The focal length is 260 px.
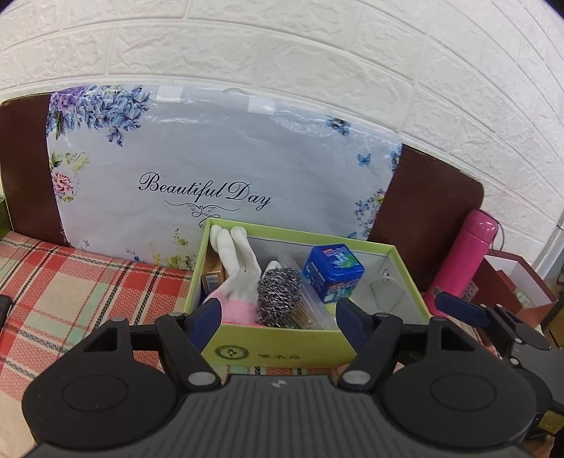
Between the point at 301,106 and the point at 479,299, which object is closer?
the point at 301,106

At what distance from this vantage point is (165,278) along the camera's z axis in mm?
352

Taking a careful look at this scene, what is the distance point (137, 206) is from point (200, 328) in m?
0.27

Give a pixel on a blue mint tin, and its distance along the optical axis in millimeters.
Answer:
(333, 273), 292 millimeters

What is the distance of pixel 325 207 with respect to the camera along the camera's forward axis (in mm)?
343

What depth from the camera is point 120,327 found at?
81 millimetres

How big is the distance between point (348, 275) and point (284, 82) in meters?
0.24

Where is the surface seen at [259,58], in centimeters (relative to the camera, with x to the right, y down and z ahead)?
(-2.2, -20.8, 25.0)

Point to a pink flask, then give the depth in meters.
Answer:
[462,267], 0.357 meters

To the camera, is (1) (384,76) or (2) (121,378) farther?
(1) (384,76)

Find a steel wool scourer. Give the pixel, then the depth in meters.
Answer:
[278,294], 0.262 meters

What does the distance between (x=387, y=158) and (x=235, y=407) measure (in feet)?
1.09

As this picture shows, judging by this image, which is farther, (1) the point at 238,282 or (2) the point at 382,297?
(2) the point at 382,297

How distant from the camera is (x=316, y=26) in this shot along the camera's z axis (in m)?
0.23

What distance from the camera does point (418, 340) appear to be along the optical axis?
8.5 centimetres

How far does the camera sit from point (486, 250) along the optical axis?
339 mm

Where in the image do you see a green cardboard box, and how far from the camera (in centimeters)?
(275, 346), 24.4 centimeters

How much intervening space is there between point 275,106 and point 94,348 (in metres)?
0.28

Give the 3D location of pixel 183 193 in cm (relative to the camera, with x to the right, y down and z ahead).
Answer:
(-12.0, -5.8, 31.5)

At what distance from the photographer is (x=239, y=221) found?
13.60 inches

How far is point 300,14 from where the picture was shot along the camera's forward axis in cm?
21.9
